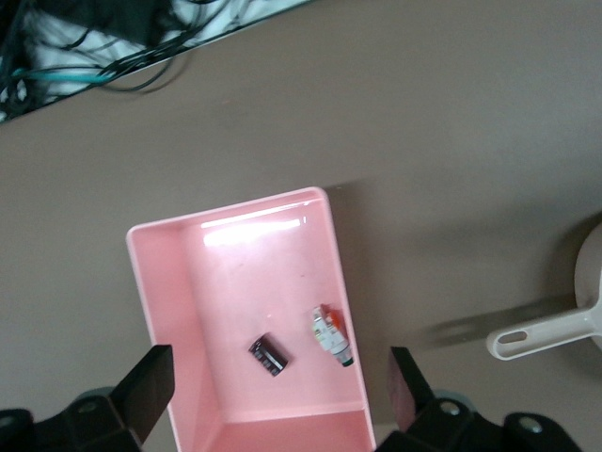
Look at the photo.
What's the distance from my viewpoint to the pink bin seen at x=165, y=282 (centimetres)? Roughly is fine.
47 cm
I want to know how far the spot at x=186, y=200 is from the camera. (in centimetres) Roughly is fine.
52 cm
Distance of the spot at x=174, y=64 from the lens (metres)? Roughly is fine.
0.51 m
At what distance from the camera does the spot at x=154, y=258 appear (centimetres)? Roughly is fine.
47 cm
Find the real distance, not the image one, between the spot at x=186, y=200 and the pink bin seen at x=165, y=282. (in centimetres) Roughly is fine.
12 cm
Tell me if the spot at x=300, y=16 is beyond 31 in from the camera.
no
